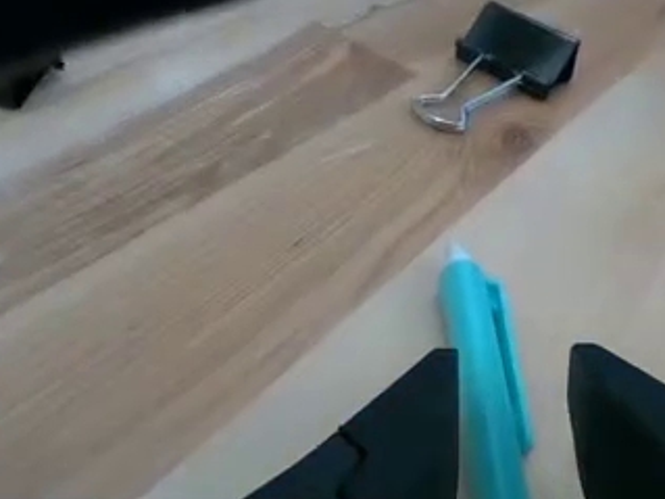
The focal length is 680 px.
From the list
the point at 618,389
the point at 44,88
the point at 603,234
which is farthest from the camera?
the point at 44,88

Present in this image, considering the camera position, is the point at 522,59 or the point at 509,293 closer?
the point at 509,293

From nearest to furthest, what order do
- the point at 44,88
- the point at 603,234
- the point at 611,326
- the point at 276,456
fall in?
the point at 276,456
the point at 611,326
the point at 603,234
the point at 44,88

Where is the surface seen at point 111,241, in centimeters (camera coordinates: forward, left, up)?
(14.2, 4.2, 0.2)

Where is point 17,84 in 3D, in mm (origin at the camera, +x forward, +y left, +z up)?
(172, 72, 38)

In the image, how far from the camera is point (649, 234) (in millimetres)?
155

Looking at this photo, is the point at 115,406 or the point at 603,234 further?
the point at 603,234

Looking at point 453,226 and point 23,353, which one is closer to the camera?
point 23,353

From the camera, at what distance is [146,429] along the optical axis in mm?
113

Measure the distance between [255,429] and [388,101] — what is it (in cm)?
10.5

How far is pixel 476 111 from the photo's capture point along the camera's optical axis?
18.7cm

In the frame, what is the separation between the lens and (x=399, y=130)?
0.18m

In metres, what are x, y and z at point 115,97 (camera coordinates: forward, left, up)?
(0.177, 0.051, 0.037)

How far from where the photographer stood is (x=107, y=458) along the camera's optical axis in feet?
0.36

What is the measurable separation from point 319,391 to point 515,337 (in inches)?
1.58

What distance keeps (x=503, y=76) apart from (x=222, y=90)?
81mm

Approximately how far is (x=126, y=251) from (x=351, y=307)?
45mm

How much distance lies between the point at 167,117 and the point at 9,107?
34mm

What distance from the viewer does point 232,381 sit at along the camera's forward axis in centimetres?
12.0

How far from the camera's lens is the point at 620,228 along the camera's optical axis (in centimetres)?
15.6

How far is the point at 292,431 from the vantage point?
0.11 m

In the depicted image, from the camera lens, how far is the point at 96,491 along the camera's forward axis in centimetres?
10.6

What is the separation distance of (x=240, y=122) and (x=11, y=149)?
0.161 feet
